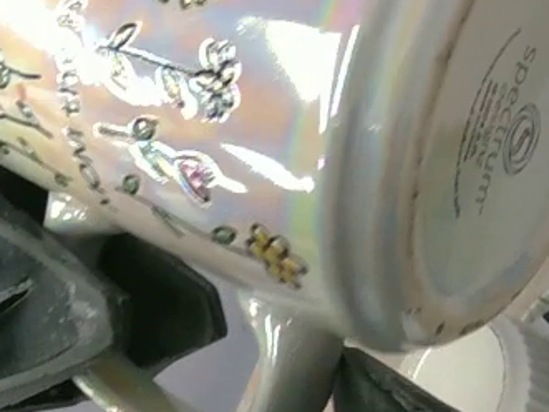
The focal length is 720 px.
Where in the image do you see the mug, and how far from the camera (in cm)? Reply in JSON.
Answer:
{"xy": [272, 62], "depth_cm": 10.2}

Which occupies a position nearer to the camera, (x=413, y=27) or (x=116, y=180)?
(x=413, y=27)

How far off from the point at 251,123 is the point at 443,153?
2.8cm

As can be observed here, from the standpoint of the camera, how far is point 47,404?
20.6 centimetres

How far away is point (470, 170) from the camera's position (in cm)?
11.5

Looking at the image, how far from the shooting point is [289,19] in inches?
3.95

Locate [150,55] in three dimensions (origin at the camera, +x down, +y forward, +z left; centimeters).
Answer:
(-2.4, 11.4, 2.0)

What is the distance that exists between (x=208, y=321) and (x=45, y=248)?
0.134ft

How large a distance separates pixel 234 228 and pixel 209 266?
0.65 inches

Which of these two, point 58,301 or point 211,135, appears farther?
point 58,301

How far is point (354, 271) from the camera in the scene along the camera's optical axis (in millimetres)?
105

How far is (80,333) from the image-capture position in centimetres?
14.8

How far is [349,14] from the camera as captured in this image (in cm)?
9.5

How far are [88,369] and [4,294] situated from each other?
2.9 centimetres

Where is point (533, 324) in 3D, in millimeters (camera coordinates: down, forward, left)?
(53, 329, -112)

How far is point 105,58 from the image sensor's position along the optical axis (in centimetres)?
12.0

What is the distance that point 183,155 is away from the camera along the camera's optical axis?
0.114m

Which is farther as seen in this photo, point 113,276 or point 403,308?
point 113,276
